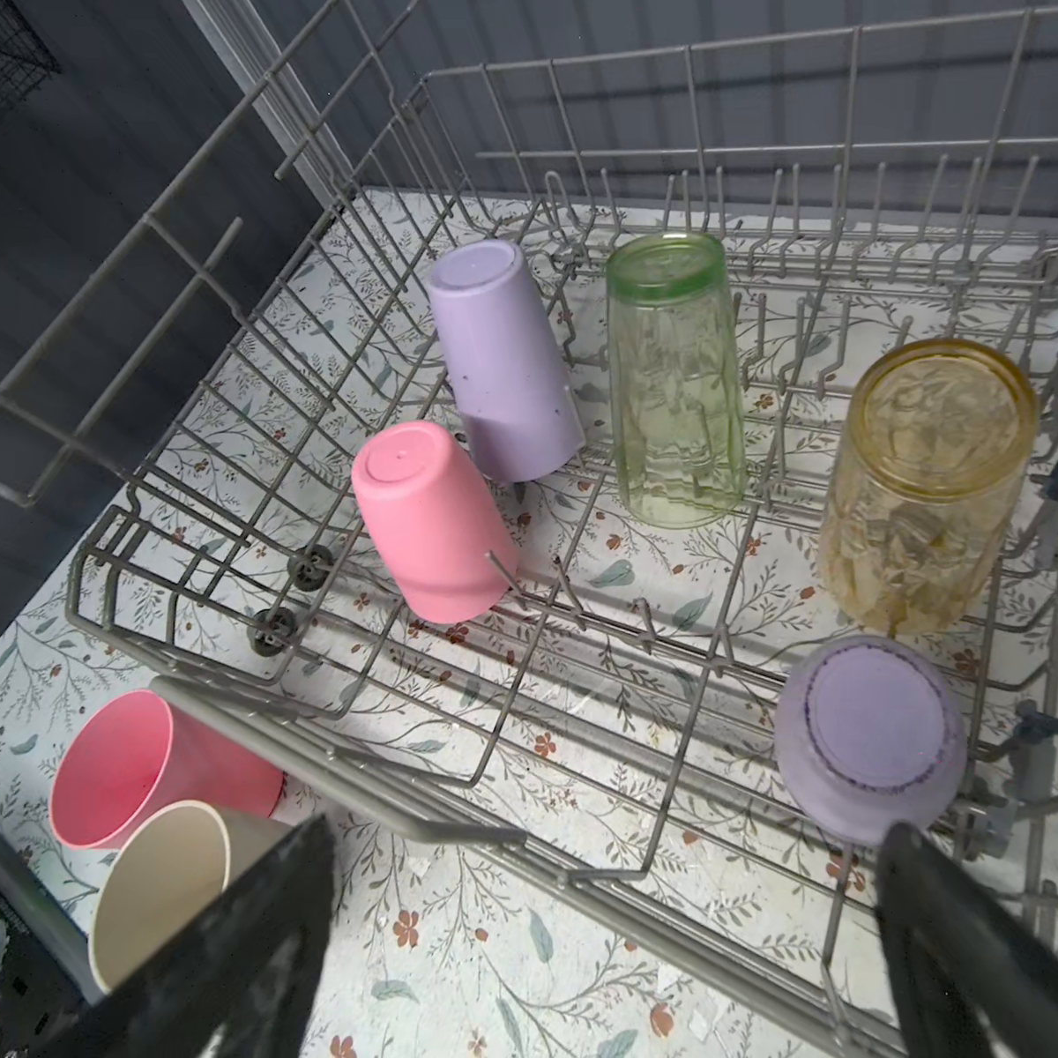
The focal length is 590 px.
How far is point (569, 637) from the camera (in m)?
0.401
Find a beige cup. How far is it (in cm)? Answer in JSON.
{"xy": [197, 843], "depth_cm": 32.5}
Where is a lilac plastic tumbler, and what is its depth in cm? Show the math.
Location: (503, 358)
Opposite edges: (449, 377), (558, 344)
Size in pixels = √((558 − 449)² + (377 − 344)²) = 114 px
Physical size ≈ 7.0 cm
Distance = focal length × physical size ÷ size in pixels = 590 × 7.0 ÷ 114 = 36.2 cm
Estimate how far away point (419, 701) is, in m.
0.376
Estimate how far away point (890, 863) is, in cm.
9.2
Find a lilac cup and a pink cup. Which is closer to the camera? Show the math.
Lilac cup: pixel (868, 718), depth ≈ 19.7 cm
Pink cup: pixel (427, 504), depth ≈ 31.3 cm
Comparison: 19.7 < 31.3
Closer: lilac cup
